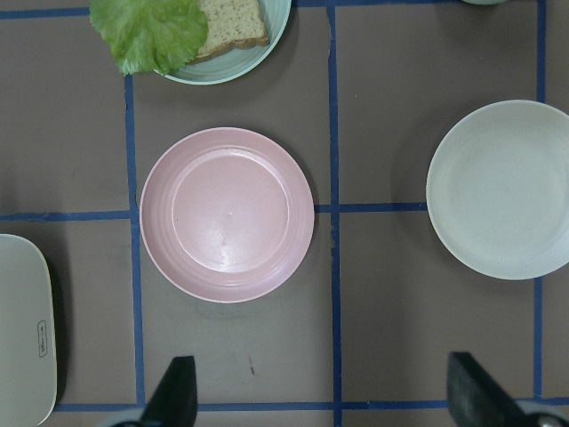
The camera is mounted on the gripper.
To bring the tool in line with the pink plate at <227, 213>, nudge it left.
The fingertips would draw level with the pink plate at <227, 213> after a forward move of 341 millimeters.
